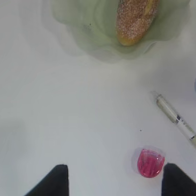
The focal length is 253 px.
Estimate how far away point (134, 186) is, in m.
0.39
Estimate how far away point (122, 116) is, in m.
0.41
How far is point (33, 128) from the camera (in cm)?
41.3
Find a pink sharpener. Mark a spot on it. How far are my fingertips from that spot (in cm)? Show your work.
Where the fingertips would meet: pixel (115, 182), depth ≈ 12.0 cm
Pink sharpener: pixel (151, 163), depth ≈ 38.1 cm
Ahead = object depth − fingertip depth = 38.1 − 12.0 = 26.1 cm
Right of the fingertips ≈ 5.9 cm
Down from the fingertips ≈ 4.0 cm
Total distance = √(ahead² + right² + down²) = √(26.1² + 5.9² + 4.0²) = 27.1 cm
